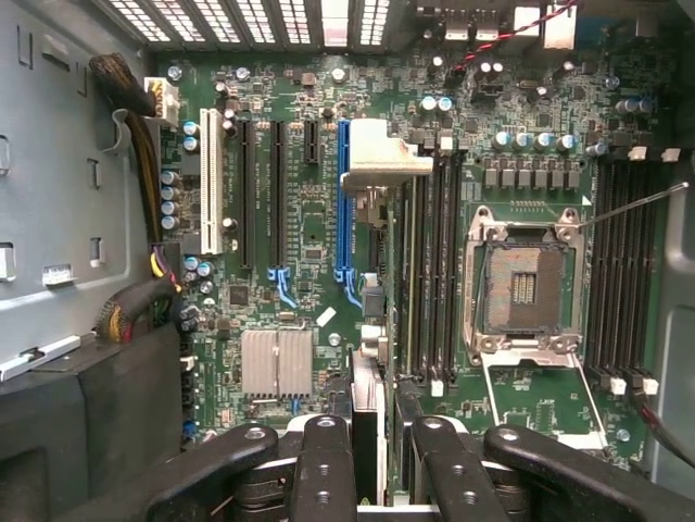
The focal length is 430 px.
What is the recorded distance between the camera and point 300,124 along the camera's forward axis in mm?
264

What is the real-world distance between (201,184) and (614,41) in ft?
0.864

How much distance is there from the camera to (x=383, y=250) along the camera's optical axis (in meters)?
0.271

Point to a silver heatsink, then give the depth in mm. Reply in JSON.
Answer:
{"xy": [277, 359], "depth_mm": 270}

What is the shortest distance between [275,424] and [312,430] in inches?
7.40

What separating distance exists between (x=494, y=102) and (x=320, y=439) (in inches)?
9.37

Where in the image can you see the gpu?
(368, 392)

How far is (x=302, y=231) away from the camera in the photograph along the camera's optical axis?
270mm

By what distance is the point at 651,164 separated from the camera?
0.870 ft

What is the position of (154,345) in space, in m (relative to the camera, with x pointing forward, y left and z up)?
(0.221, 0.099, -0.041)

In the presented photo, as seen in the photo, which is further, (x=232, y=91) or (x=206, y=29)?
(x=232, y=91)

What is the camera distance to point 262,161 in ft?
0.873

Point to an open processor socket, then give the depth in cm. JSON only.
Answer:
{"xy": [522, 289], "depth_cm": 27.3}

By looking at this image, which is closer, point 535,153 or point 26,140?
point 26,140

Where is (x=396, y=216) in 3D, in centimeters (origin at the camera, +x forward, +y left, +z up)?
(26.8, -3.2, 3.1)

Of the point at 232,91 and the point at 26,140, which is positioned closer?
the point at 26,140

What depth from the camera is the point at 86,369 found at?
6.53 inches

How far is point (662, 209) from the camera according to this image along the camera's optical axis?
0.273 meters

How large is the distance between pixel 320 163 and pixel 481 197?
0.338 feet

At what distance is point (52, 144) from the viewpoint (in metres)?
0.178
